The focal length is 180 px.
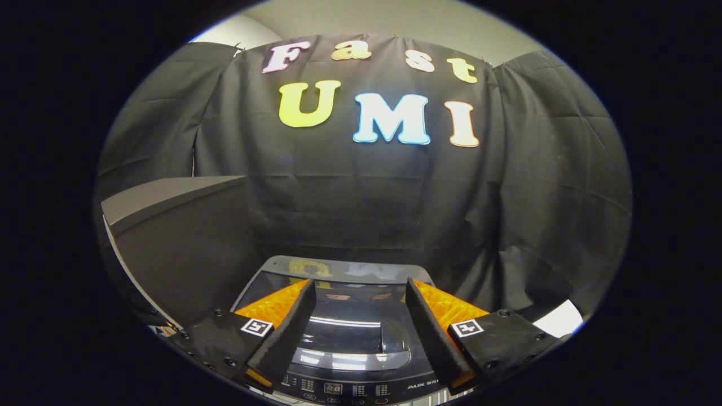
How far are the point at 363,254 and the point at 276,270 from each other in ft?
1.928

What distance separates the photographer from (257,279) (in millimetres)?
312

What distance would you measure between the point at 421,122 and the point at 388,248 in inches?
28.10

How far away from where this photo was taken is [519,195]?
61.9 cm

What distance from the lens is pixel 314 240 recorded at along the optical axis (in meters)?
0.863

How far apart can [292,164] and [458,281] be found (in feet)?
3.819

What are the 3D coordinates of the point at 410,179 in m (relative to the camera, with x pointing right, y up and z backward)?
(0.201, 0.163, -0.807)

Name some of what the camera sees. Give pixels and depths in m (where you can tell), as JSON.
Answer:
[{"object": "tall grey cabinet", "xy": [175, 236]}, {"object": "black cloth wall", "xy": [366, 208], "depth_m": 0.842}, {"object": "top-loading washing machine", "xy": [265, 282], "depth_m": 0.310}]

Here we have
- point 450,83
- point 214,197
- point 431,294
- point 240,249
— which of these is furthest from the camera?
point 450,83

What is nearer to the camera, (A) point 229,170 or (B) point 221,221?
(B) point 221,221

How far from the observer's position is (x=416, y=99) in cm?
71.5

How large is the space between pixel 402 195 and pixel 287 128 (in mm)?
671

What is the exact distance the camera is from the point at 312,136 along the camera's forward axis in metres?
0.778

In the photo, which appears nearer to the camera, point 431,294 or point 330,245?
point 431,294

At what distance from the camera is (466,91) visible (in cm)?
68.9

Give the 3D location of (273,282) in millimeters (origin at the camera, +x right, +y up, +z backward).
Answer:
(-186, -165, -315)

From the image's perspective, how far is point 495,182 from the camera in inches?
29.77

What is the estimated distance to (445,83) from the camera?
0.686 m
